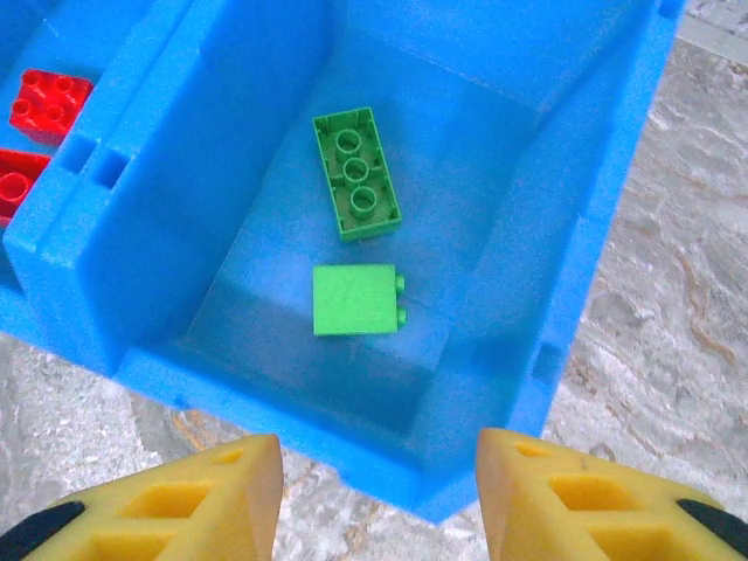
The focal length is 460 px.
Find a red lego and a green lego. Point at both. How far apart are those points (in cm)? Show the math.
Red lego: pixel (50, 99), depth ≈ 22.8 cm
Green lego: pixel (365, 201), depth ≈ 24.1 cm
Gap in the image plane ≈ 16.6 cm
Depth gap = 24.1 - 22.8 = 1.3 cm
Straight-line distance = √(gap in the image plane² + depth gap²) = √(16.6² + 1.3²) = 16.7 cm
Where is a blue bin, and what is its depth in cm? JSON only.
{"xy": [167, 240], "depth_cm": 17.7}
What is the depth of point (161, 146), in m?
0.15
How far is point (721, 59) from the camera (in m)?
0.29
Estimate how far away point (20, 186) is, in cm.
20.2
